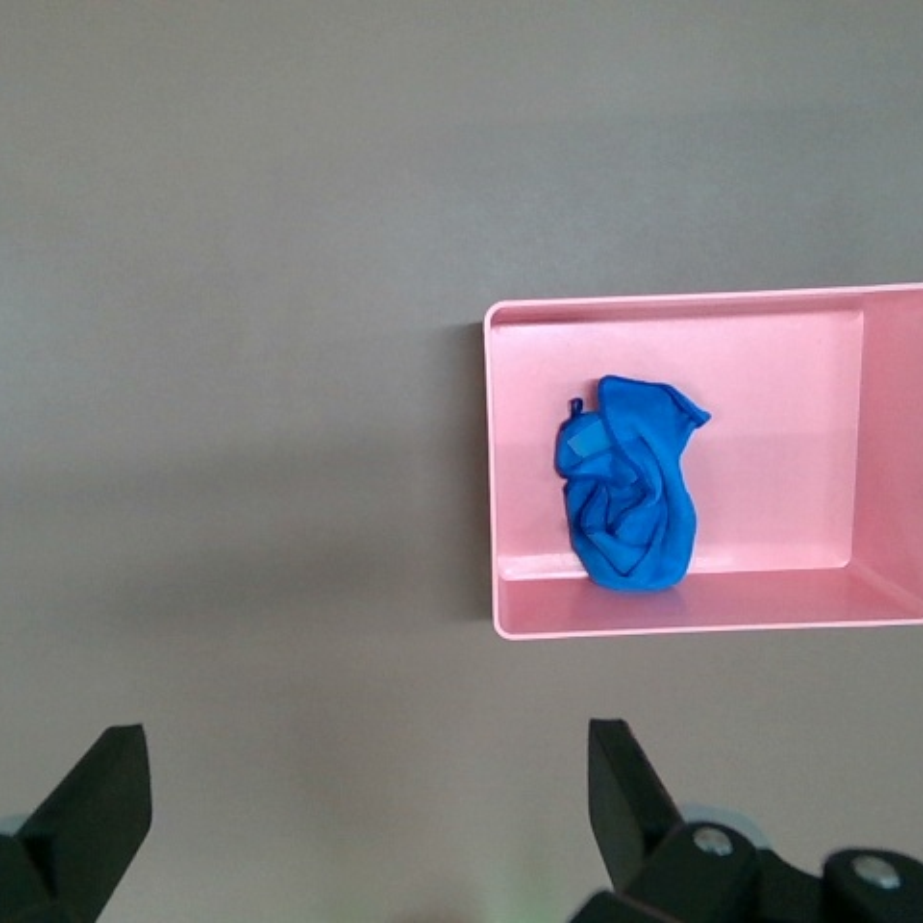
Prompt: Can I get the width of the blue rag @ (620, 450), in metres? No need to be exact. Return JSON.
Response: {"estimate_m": 0.10}

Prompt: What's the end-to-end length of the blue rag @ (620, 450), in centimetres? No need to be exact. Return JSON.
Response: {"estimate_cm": 17}

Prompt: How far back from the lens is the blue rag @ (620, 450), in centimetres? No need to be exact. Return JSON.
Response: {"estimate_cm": 58}

